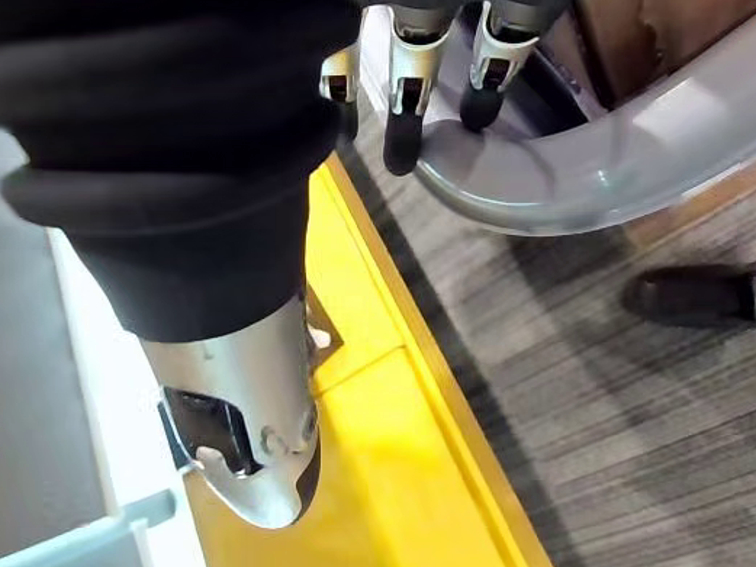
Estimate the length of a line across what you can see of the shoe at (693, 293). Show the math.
Physical size ≈ 7.2 cm
Edges: (693, 266), (693, 327)
Size in the image = 327 - 266 = 61 px
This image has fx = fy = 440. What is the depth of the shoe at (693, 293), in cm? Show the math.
Depth = focal length * physical size / size in the image = 440 * 7.2 / 61 = 51.9 cm
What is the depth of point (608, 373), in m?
0.564
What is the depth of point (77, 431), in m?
0.820
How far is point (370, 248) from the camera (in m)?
0.563
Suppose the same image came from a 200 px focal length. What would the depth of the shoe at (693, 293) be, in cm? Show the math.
Depth = focal length * physical size / size in the image = 200 * 7.2 / 61 = 23.6 cm
